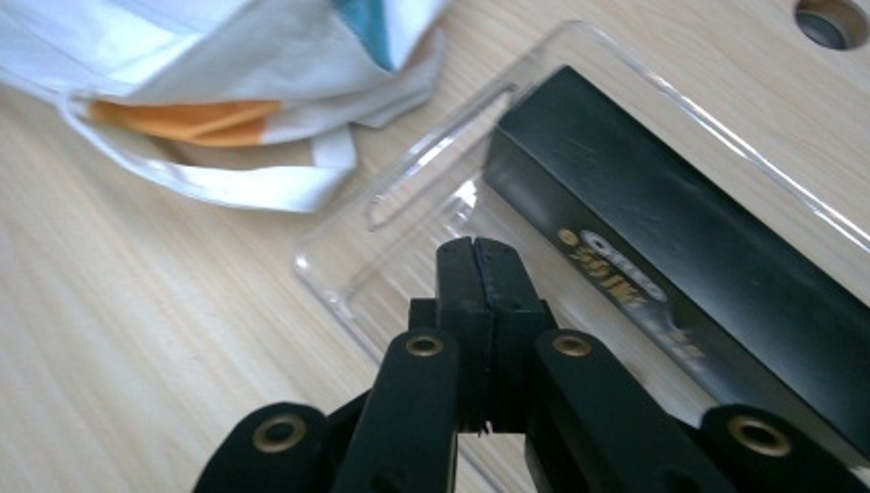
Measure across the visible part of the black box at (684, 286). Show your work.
True span ≈ 7.0 cm
Endpoints: (646, 334), (745, 211)
Apparent span = √((745 - 646)² + (334 - 211)²) = 158 px
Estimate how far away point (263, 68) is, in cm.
19.2
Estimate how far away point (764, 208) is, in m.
0.247
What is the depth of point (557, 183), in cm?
18.4
